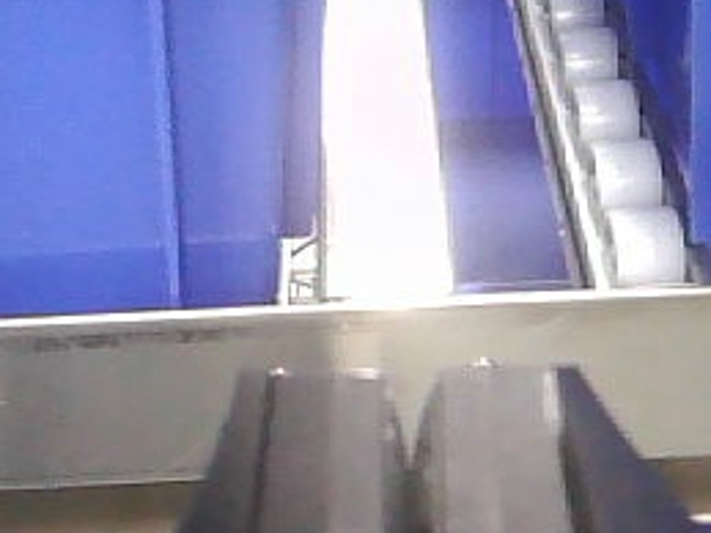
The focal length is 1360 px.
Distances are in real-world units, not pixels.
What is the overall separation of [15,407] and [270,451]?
0.295 meters

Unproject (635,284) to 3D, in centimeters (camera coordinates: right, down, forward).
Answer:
(8.7, 0.5, 41.9)

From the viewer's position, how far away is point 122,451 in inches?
15.61

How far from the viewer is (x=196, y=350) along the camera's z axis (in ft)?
1.225

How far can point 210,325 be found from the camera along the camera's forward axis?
1.209 feet

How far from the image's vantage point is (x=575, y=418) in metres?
0.108

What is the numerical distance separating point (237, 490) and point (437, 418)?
1.7cm

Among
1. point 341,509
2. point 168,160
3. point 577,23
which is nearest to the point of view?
point 341,509

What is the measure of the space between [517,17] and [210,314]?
0.259 m

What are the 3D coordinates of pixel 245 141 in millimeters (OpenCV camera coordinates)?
(-28, -32, 341)

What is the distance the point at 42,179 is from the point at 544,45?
0.817 ft

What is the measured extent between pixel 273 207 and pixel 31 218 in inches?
2.45

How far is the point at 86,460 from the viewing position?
1.306ft

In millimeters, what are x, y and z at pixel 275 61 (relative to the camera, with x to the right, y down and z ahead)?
(-20, -50, 327)

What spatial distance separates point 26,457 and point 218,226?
9.4 cm

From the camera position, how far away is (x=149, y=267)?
36.7 cm

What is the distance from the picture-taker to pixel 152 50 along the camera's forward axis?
32.0 centimetres

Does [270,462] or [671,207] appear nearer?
[270,462]

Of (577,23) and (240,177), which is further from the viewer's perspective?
(577,23)

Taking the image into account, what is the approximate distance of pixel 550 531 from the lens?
9.6 centimetres

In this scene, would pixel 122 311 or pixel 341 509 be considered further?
pixel 122 311

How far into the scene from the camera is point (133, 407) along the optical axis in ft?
1.267

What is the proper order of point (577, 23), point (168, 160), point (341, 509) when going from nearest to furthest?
point (341, 509) → point (168, 160) → point (577, 23)
